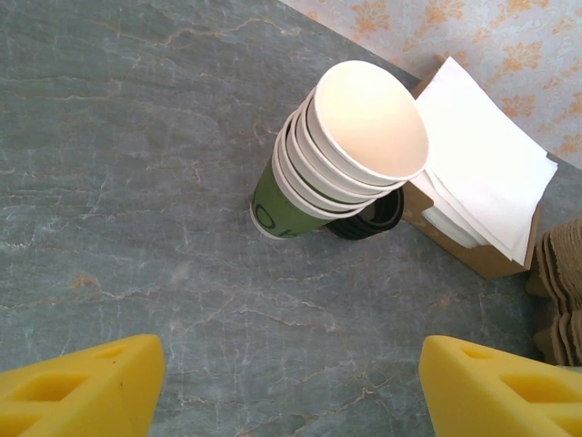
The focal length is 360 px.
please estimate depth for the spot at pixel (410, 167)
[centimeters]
23.6
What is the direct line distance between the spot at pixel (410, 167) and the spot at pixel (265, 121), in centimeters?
21.8
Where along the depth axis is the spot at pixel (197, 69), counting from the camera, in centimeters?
39.8
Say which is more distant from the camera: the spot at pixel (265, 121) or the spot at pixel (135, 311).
spot at pixel (265, 121)
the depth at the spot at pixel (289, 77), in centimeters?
44.8
